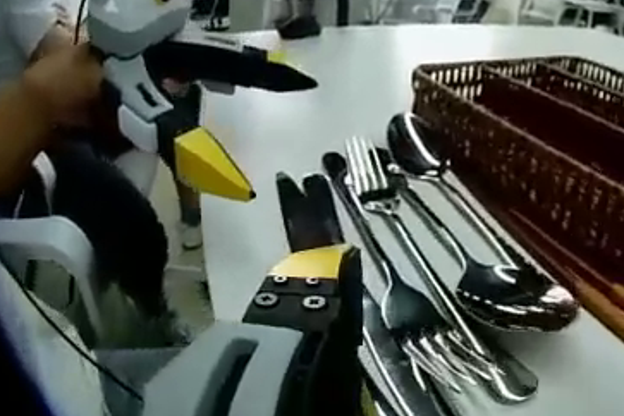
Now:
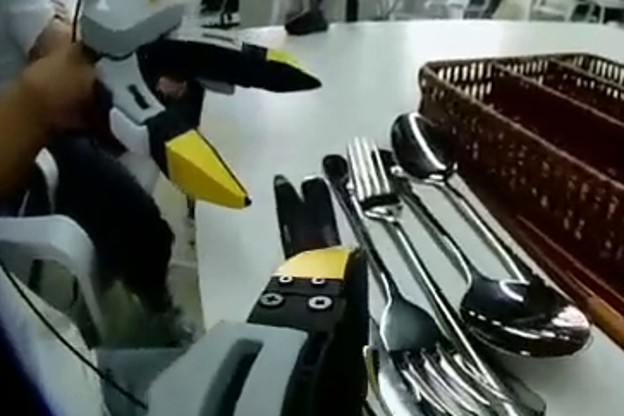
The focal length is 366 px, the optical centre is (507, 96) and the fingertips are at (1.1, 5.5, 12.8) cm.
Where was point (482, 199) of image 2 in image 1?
[474, 193]
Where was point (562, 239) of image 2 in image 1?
[551, 229]
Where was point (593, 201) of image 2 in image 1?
[578, 193]
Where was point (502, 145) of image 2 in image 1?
[493, 143]
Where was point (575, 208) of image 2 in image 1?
[561, 201]
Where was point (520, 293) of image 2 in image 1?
[511, 276]
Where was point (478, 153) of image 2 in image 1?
[470, 151]
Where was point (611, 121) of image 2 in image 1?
[596, 119]
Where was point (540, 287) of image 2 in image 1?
[531, 273]
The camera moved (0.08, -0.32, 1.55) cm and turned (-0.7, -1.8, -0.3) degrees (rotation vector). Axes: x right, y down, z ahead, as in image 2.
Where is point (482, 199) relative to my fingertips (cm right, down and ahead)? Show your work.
In image 1: (474, 193)
Lens distortion: small
Corrected for the turn = (474, 193) rotated by (0.7, 1.8, 0.3) degrees = (485, 188)
Disparity in y = 188 - 199 = -11 px
Pixels from centre = 188 - 96 = 92 px
Depth = (focal length * move down - pixels from centre * move ahead) / disparity = (366 * (-0.32) - 92 * 1.55) / (-11) = (-117.12 - 142.6) / (-11) = -259.72 / (-11) = 23.6 cm
Right of the camera: about -1.7 cm
Down from the camera: about 6.8 cm
Offset = (right, down, depth) - fingertips = (-1.7, 6.8, 23.6) - (1.1, 5.5, 12.8) = (-2.8, 1.3, 10.8) cm
Between the fingers? no
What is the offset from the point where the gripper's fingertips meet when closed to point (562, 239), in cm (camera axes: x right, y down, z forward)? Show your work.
In image 1: (551, 229)
Lens distortion: too large to triangulate
Depth: about 19.3 cm
Right of the camera: about 3.1 cm
Down from the camera: about 8.1 cm
Offset = (right, down, depth) - fingertips = (3.1, 8.1, 19.3) - (1.1, 5.5, 12.8) = (2.0, 2.6, 6.5) cm
Between the fingers? no
